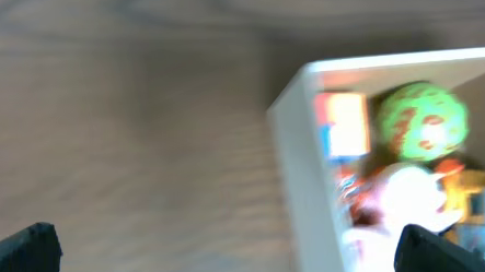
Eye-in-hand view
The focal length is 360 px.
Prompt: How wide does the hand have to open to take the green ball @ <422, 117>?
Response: about 0.065 m

